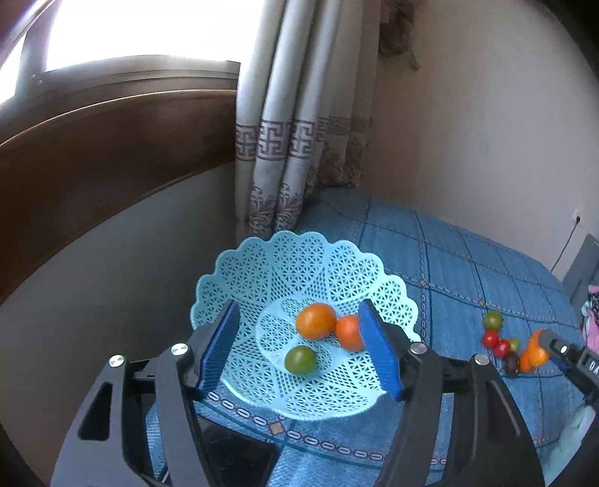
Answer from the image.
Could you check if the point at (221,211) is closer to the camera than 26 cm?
no
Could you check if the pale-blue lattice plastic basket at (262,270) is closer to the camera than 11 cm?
no
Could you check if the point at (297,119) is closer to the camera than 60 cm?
yes
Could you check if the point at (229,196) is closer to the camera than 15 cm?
no
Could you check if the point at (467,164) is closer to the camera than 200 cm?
yes
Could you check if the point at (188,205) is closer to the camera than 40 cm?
yes
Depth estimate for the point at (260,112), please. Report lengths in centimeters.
approx. 24.4 cm
